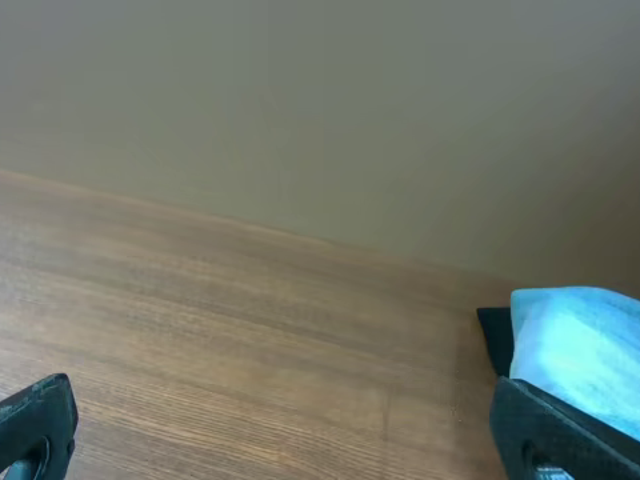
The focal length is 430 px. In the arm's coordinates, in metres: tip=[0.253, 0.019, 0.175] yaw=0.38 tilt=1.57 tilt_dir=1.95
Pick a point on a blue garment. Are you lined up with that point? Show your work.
Blue garment: pixel (612, 354)
Going straight down, the gripper lands: below the picture
Gap right in the picture: about 0.272 m
Gap up in the picture: about 0.199 m
Picture right, in the arm's axes = (cos(yaw), sin(yaw)) = (cos(0.38), sin(0.38)) = (0.929, 0.371)
Picture up, in the arm's axes = (-sin(yaw), cos(yaw)) = (-0.371, 0.929)
Move = gap right * picture right + gap up * picture up = 0.272 * (0.929, 0.371) + 0.199 * (-0.371, 0.929) = (0.179, 0.286) m
New position = tip + move = (0.253, 0.019) + (0.179, 0.286) = (0.432, 0.305) m
Distance to move = sqrt(0.179^2 + 0.286^2) = 0.337 m
Lined up (within 0.02 m)? 0.337 >= 0.02, so no
